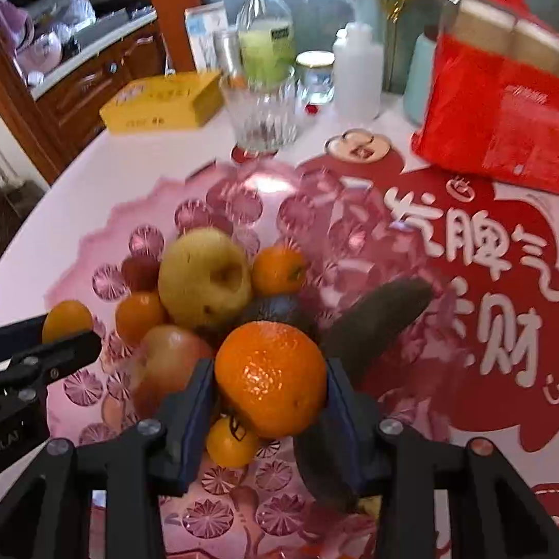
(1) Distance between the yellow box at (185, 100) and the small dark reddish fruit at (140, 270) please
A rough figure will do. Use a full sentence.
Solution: The distance from the yellow box at (185, 100) to the small dark reddish fruit at (140, 270) is 0.27 meters.
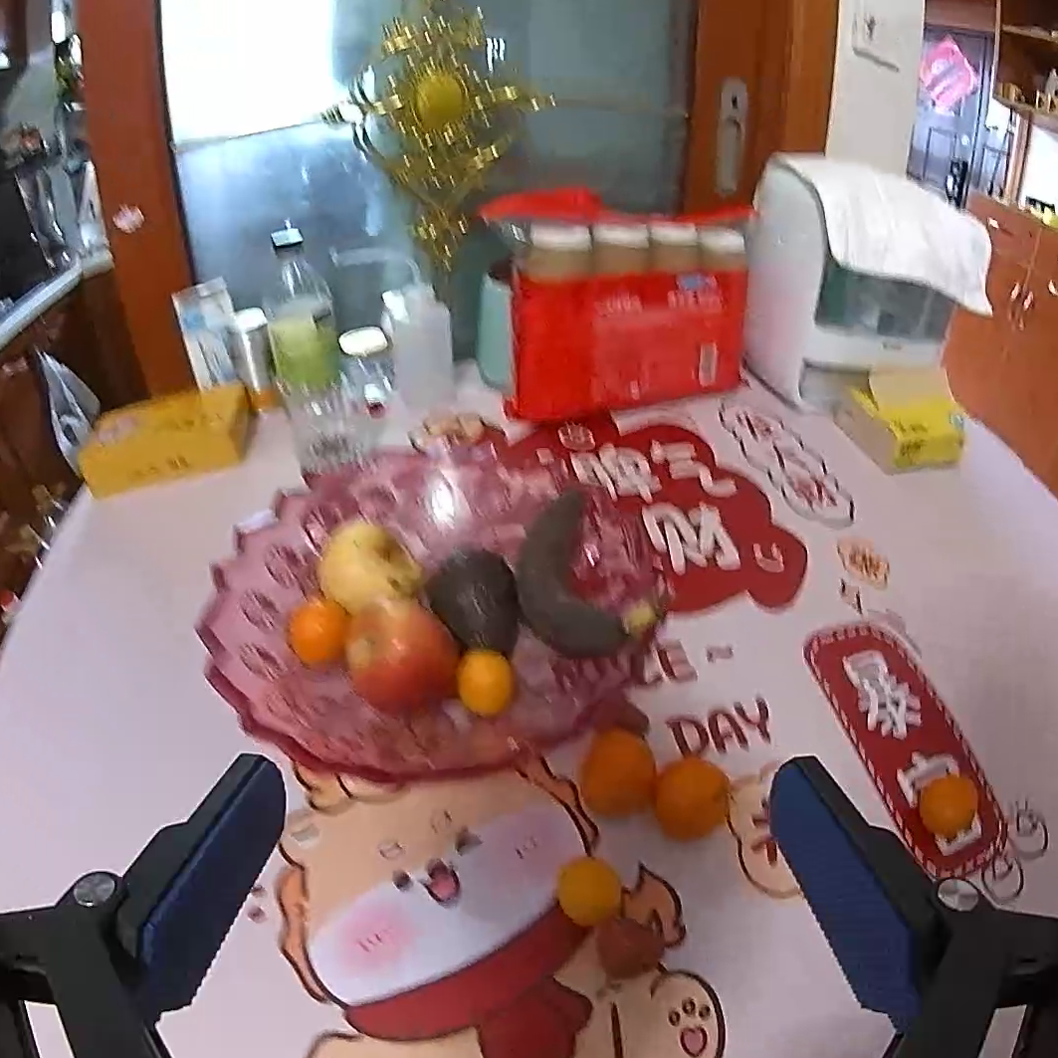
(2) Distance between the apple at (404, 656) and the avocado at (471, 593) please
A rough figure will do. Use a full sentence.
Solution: The distance from the apple at (404, 656) to the avocado at (471, 593) is 0.06 meters.
